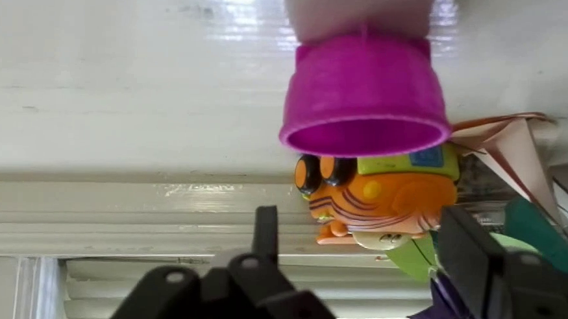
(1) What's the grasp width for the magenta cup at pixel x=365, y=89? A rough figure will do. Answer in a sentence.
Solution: To grasp the magenta cup at pixel x=365, y=89, the gripper must open about 5 cm.
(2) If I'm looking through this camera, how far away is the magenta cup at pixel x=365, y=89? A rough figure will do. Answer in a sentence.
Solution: Relative to the camera, the magenta cup at pixel x=365, y=89 sits at a depth of 14 cm.
